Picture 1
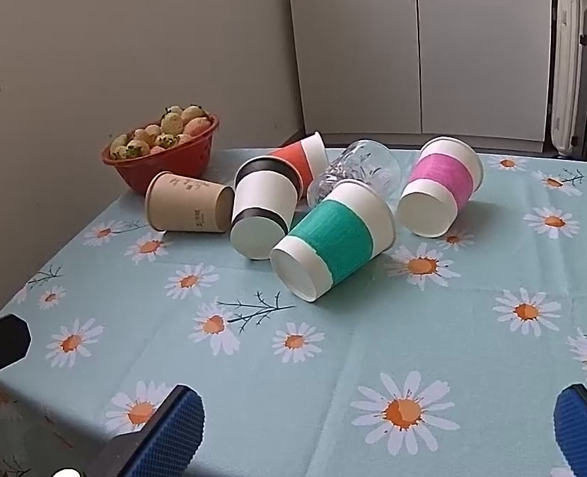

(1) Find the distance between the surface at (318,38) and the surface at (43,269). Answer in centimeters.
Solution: 145.8
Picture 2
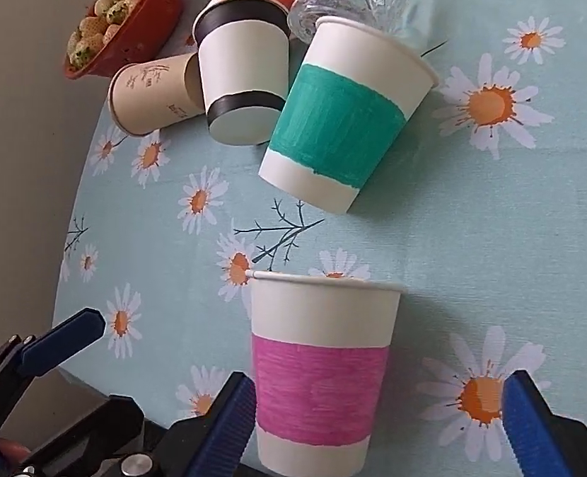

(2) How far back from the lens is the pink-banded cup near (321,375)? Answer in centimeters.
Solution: 16.9
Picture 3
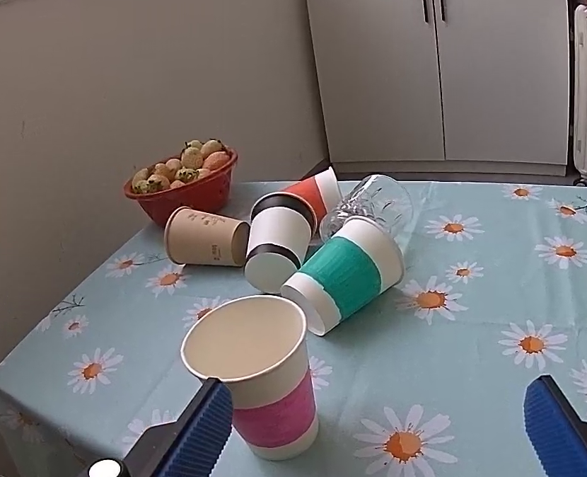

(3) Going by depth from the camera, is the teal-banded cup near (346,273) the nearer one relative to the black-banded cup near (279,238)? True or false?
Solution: true
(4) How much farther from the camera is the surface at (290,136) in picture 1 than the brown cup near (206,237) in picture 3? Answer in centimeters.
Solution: 133.2
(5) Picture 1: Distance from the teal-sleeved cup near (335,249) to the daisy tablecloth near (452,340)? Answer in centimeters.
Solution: 11.3
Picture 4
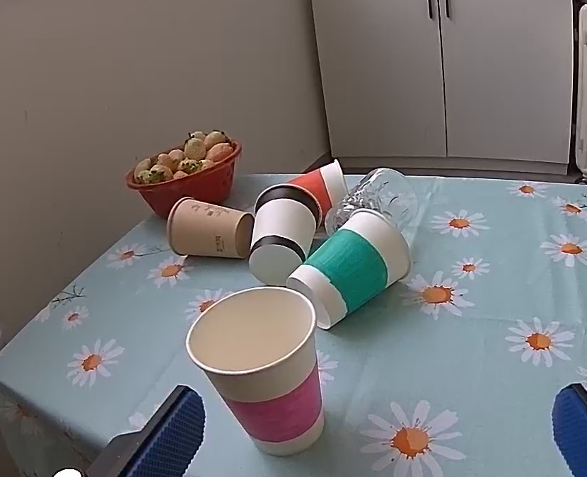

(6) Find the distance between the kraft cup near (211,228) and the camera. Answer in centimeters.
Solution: 47.4
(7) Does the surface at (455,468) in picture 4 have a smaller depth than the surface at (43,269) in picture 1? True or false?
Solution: true
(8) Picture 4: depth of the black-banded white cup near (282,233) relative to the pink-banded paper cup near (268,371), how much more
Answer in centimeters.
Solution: 20.0
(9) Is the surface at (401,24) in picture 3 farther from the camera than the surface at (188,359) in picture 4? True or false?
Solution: true
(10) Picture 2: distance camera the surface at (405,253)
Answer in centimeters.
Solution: 22.3
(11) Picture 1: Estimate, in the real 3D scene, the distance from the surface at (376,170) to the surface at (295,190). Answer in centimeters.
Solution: 8.5
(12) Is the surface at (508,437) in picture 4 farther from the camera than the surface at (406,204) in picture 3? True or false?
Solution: false
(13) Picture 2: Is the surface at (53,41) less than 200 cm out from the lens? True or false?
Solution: true
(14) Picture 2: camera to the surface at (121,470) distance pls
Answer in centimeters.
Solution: 7.6
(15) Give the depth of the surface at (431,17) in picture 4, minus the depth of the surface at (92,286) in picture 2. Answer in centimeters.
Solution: 100.6
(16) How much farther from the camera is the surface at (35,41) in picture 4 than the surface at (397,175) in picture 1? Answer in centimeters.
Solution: 21.1
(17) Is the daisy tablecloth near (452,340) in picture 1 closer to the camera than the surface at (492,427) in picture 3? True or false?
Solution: false
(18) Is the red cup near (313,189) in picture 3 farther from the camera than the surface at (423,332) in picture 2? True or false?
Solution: true
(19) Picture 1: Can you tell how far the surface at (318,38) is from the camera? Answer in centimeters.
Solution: 162.1
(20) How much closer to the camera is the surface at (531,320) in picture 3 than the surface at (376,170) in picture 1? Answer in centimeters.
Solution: 10.9
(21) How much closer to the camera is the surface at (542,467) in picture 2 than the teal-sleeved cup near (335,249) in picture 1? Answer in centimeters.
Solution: 26.6
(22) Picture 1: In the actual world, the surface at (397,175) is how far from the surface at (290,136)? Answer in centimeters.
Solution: 140.8
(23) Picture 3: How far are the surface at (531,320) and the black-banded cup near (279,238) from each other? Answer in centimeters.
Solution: 24.4
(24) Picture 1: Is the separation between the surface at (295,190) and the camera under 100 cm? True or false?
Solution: true
